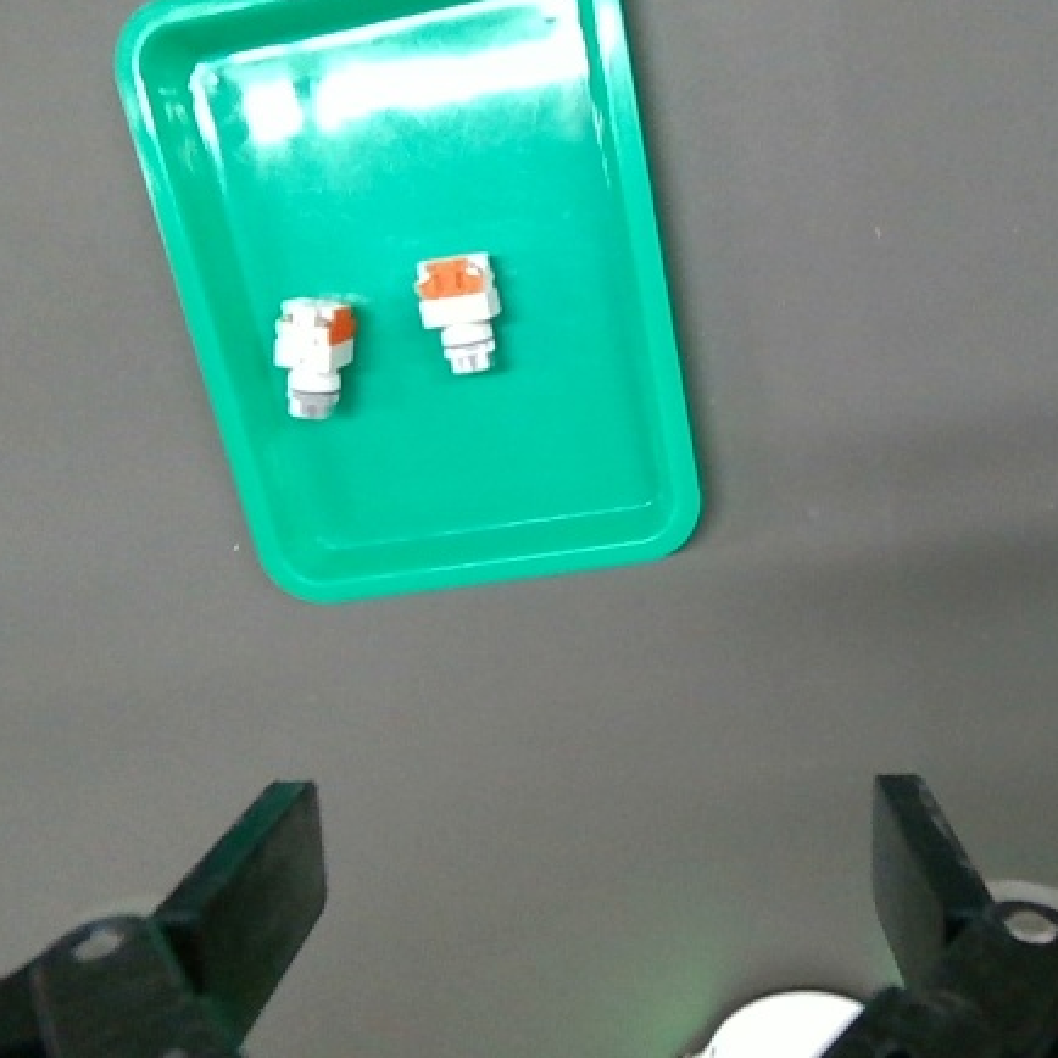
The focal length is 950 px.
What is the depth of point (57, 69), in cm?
51.1
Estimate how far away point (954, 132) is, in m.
0.487
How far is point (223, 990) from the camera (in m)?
0.118
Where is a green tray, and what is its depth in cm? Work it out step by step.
Location: (347, 120)
Opposite edges: (187, 321), (654, 227)
Span in the image = sqrt((654 - 187)^2 + (321 - 227)^2) = 476 px
Real span ≈ 26.3 cm
Depth = focal length * real span / span in the image = 950 * 26.3 / 476 = 52.5 cm
